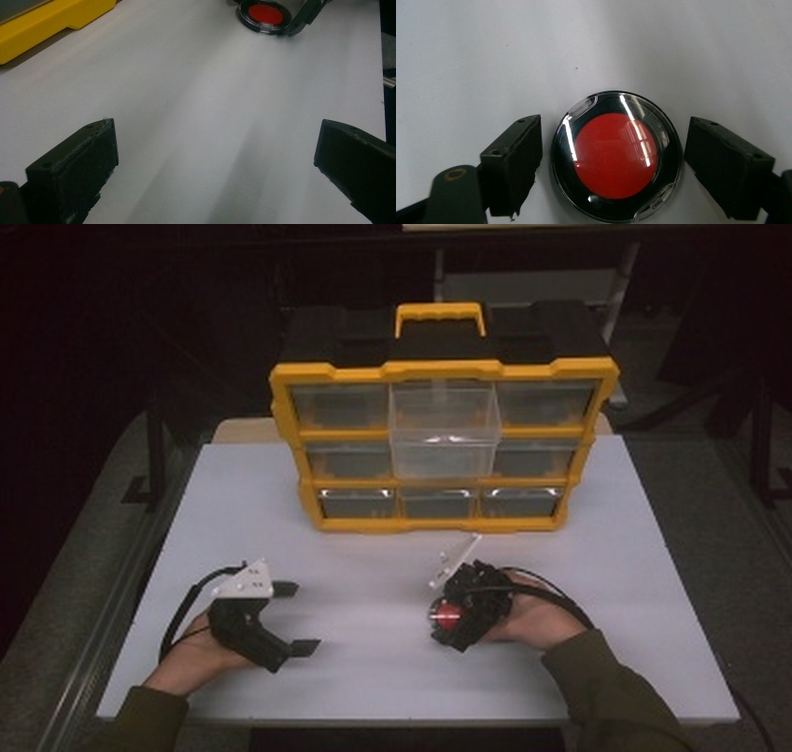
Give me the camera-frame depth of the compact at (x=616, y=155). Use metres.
approx. 0.095m
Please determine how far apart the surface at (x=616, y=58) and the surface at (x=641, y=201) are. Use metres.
approx. 0.075m
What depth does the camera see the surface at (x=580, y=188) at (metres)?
approx. 0.092m
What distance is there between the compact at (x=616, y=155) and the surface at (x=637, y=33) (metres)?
approx. 0.072m
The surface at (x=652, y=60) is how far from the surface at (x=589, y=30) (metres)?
approx. 0.040m
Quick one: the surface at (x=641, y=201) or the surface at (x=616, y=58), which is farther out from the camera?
the surface at (x=616, y=58)
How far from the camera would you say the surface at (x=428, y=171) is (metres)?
approx. 0.101m
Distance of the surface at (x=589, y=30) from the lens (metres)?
approx. 0.118m
